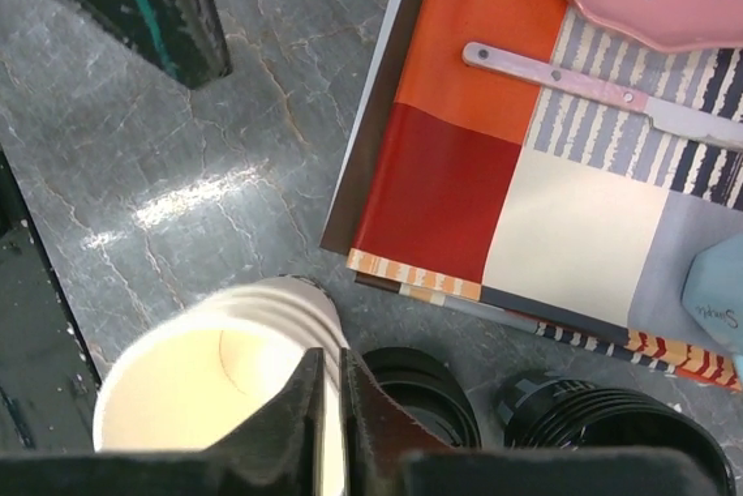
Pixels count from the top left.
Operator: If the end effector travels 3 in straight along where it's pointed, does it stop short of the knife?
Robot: Yep.
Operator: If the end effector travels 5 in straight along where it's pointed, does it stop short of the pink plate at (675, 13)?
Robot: Yep.
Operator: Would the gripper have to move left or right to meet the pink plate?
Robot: Right.
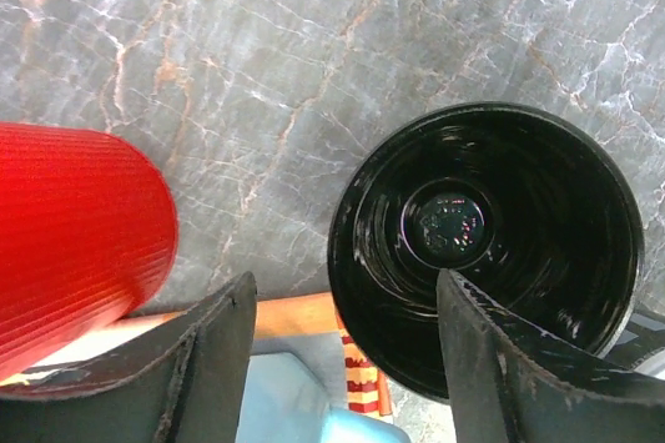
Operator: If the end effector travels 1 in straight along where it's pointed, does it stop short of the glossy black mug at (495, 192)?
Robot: Yep.
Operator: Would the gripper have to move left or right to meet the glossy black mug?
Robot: Right.
